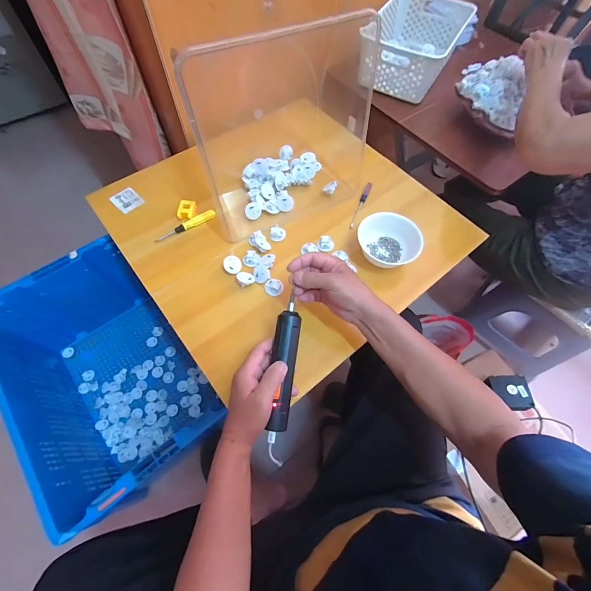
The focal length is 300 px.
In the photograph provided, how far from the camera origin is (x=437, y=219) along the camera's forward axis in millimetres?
693

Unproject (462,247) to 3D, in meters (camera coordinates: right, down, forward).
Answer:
(0.378, -0.109, 0.686)

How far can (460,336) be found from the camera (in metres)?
0.891

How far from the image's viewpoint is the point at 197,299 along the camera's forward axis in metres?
0.523

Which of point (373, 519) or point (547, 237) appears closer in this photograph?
point (373, 519)

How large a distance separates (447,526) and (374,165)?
693 mm

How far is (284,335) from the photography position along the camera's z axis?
1.409 feet

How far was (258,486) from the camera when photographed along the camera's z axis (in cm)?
71.4

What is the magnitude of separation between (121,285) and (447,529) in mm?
1011

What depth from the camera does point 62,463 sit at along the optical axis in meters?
0.640

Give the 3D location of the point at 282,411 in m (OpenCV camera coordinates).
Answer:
(-0.018, 0.158, 0.410)

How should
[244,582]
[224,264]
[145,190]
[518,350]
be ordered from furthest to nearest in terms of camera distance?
[518,350] → [145,190] → [224,264] → [244,582]

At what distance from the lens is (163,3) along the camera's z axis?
51.5cm

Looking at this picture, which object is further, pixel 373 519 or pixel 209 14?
pixel 209 14

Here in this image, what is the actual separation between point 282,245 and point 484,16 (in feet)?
3.654

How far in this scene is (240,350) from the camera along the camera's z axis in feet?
1.638

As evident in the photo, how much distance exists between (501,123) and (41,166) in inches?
78.39

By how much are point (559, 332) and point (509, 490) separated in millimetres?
699

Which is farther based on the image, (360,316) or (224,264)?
(224,264)

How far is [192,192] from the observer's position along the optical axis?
0.646 metres

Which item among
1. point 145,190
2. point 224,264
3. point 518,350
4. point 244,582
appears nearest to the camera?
point 244,582

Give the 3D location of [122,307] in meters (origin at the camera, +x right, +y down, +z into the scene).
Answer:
(-0.586, 0.041, 1.024)

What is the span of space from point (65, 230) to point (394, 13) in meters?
1.866
